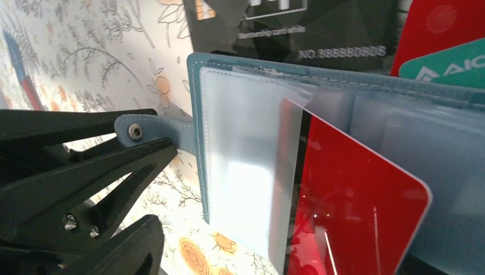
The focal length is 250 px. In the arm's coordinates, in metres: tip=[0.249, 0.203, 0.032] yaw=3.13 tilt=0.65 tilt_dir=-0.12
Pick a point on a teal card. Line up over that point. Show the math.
Teal card: at (452, 66)
Going straight down, the gripper lands at: (267, 209)
Gap right in the picture ≈ 0.048 m
Gap up in the picture ≈ 0.061 m
Picture right, in the arm's axes = (cos(yaw), sin(yaw)) = (cos(3.13), sin(3.13)) = (-1.000, 0.012)
Picture up, in the arm's axes = (-sin(yaw), cos(yaw)) = (-0.012, -1.000)
Move = gap right × picture right + gap up × picture up = 0.048 × (-1.000, 0.012) + 0.061 × (-0.012, -1.000) = (-0.049, -0.060) m
Goal = tip + move = (0.249, 0.203) + (-0.049, -0.060) = (0.200, 0.143) m
Distance to move = √((-0.049)² + (-0.060)²) = 0.077 m
Lined up before moving (within 0.02 m)? 0.077 ≥ 0.02, so no
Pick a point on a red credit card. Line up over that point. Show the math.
Red credit card: at (357, 206)
Going straight down, the gripper lands at: (267, 209)
Gap right in the picture ≈ 0.036 m
Gap up in the picture ≈ 0.022 m
Picture right, in the arm's axes = (cos(yaw), sin(yaw)) = (cos(3.13), sin(3.13)) = (-1.000, 0.012)
Picture up, in the arm's axes = (-sin(yaw), cos(yaw)) = (-0.012, -1.000)
Move = gap right × picture right + gap up × picture up = 0.036 × (-1.000, 0.012) + 0.022 × (-0.012, -1.000) = (-0.036, -0.022) m
Goal = tip + move = (0.249, 0.203) + (-0.036, -0.022) = (0.213, 0.181) m
Distance to move = √((-0.036)² + (-0.022)²) = 0.042 m
Lined up before moving (within 0.02 m)? 0.042 ≥ 0.02, so no
